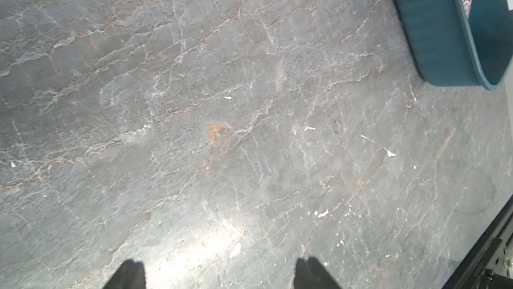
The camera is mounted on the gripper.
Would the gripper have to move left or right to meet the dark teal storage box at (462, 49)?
Right
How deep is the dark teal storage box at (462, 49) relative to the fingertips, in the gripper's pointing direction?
0.247 metres
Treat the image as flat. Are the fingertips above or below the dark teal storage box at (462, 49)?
Below
